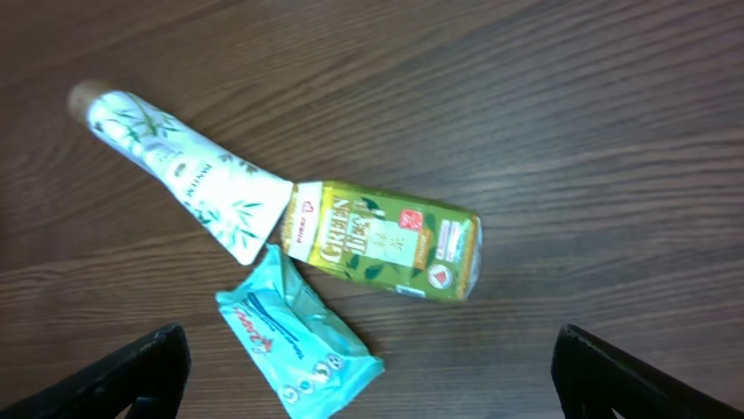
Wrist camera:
To get to the green tea carton at pixel column 384, row 242 in this view, which way must the white toothpaste tube slide, left or right? right
The direction from the white toothpaste tube to the teal wipes packet in the image: down or up? down
Left or right in the image: which way should the teal wipes packet be moved to line up with the gripper? right
Regarding the picture, is the teal wipes packet down or up from the green tea carton at pixel column 384, row 242? down
